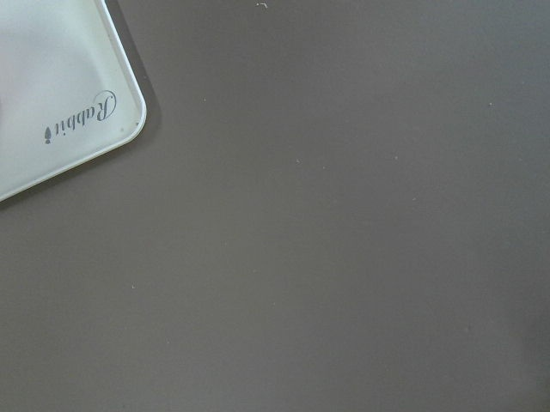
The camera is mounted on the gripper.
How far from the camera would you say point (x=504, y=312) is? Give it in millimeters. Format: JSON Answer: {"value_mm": 374}
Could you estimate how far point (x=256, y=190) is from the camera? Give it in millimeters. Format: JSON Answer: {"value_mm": 396}
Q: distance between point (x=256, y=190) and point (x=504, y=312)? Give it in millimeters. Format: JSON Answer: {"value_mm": 262}
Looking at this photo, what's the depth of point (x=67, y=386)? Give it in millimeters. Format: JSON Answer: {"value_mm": 411}
